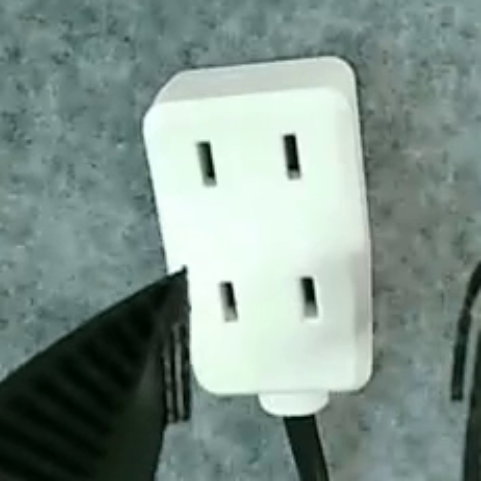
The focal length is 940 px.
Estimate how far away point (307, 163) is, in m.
0.126
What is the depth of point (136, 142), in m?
0.150
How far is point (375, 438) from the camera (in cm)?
16.3
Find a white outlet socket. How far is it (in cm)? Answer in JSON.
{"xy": [263, 228], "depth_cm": 13.1}
